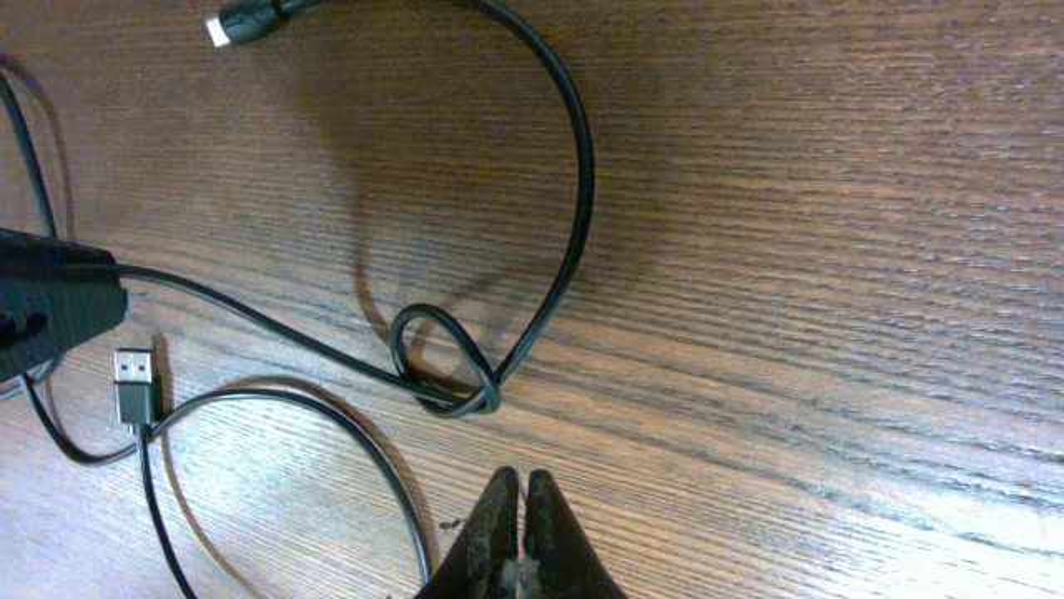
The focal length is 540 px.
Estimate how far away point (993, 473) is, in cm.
10.7
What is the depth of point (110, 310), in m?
0.137
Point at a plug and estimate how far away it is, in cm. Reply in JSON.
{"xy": [138, 385], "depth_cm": 20.7}
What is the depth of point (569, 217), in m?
0.133
